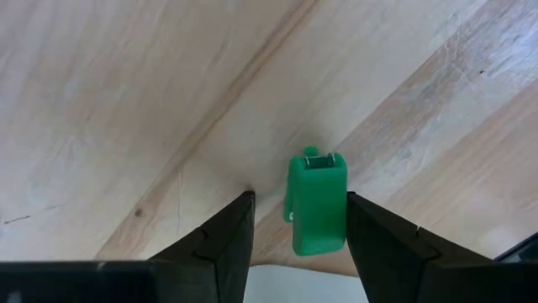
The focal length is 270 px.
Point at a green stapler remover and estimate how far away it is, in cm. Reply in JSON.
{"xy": [317, 202], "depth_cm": 9.1}
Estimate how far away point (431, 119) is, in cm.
10.6
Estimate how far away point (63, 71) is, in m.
0.07
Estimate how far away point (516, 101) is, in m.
0.11
